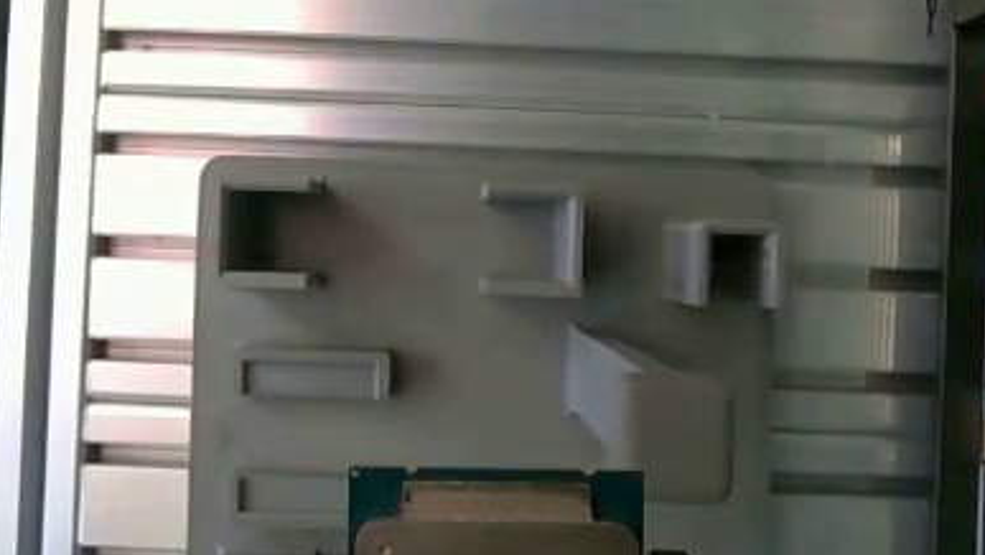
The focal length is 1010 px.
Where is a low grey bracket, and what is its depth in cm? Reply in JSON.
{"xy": [711, 260], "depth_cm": 37.3}
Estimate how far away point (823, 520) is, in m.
0.386
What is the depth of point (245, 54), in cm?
39.2
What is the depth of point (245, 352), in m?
0.369
